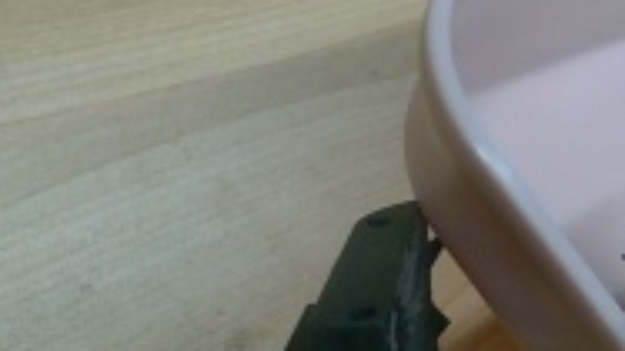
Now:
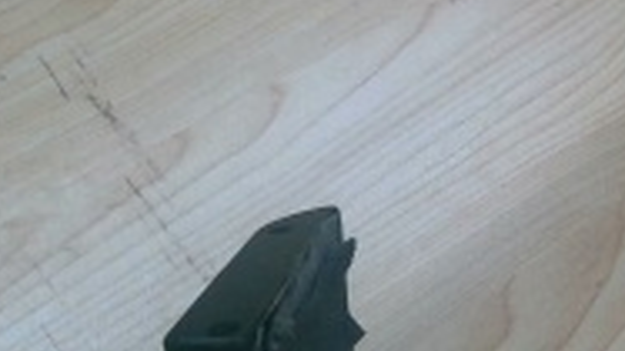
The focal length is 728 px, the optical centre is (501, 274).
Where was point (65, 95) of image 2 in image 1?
out of view
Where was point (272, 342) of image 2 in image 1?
on the gripper
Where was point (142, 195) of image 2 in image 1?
out of view
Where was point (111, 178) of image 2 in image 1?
out of view
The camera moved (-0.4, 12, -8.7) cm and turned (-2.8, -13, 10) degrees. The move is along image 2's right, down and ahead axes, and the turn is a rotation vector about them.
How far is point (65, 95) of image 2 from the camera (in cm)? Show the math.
In image 1: out of view, so can't triangulate
Depth ≈ 21.3 cm
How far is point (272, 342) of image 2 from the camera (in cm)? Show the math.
In image 1: it moves with the camera, so can't triangulate
Depth ≈ 7.7 cm
